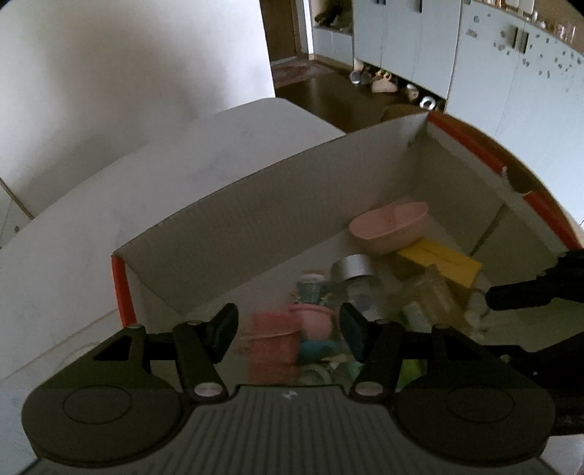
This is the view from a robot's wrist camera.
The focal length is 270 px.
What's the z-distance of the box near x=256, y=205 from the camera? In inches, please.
7.5 inches
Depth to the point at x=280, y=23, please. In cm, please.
198.8 centimetres
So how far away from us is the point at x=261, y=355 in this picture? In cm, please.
17.9 centimetres
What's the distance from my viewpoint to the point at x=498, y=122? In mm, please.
1170 millimetres
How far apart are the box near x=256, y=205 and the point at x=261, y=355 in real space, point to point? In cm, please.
10.5 centimetres
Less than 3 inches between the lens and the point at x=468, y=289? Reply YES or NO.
NO
